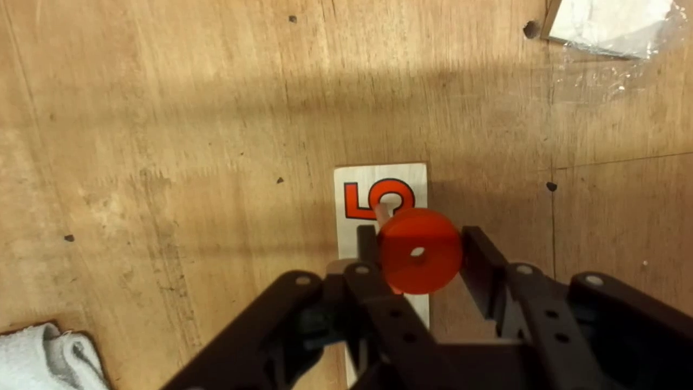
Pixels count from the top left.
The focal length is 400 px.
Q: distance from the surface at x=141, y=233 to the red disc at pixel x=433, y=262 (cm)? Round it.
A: 19 centimeters
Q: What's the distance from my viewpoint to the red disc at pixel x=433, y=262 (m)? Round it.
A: 0.16 meters
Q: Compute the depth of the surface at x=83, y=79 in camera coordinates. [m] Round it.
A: 0.23 meters
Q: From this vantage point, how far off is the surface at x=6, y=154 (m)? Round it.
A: 0.25 meters
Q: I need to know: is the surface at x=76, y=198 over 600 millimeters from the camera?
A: No
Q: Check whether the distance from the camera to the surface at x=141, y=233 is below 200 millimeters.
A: No
